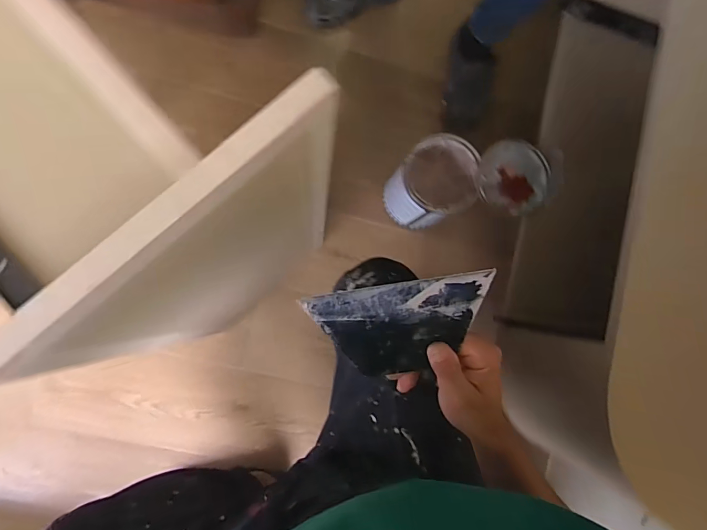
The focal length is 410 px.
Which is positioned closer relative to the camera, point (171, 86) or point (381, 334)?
point (381, 334)

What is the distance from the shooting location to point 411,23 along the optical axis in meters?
1.05

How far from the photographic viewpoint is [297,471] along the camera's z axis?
60.3 cm

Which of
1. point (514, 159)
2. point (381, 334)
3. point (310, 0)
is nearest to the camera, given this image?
point (381, 334)

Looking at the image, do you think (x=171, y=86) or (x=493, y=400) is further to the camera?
(x=171, y=86)

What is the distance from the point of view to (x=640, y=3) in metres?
0.66

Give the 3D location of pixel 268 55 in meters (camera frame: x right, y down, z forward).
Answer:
(-0.212, -0.520, 1.032)

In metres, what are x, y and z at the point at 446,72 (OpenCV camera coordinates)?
(0.239, -0.494, 1.065)

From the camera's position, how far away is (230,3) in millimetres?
931

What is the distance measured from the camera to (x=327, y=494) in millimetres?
587

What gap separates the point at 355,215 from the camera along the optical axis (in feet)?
3.20

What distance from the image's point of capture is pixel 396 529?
33.8cm

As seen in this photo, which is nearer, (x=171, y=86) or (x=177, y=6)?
(x=177, y=6)

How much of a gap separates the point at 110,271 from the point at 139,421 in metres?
0.79

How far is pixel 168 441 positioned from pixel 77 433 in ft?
0.63

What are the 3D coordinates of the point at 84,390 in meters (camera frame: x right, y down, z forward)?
(-0.575, 0.268, 0.888)

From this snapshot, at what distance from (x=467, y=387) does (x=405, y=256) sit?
552 mm

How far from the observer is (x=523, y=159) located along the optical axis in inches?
33.57

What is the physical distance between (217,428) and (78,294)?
30.41 inches

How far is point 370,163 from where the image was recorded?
0.94 meters

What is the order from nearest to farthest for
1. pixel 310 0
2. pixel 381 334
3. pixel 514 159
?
pixel 381 334 < pixel 514 159 < pixel 310 0

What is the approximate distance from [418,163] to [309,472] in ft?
2.12

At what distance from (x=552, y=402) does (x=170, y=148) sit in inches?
28.67
